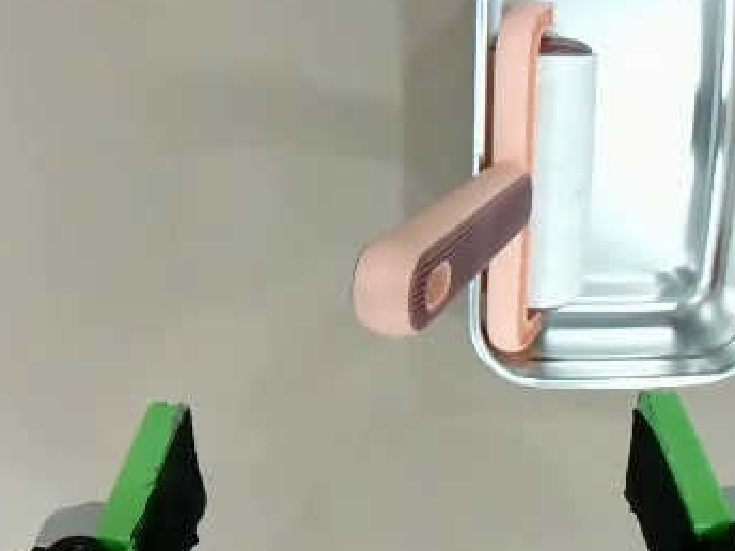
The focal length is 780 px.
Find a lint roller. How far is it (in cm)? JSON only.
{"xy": [515, 221], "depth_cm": 25.6}
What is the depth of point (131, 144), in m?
0.34
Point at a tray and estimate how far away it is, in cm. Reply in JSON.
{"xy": [691, 3], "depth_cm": 31.3}
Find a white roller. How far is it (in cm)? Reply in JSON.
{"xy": [567, 77], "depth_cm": 27.8}
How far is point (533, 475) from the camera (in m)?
0.37
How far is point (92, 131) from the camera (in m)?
0.33
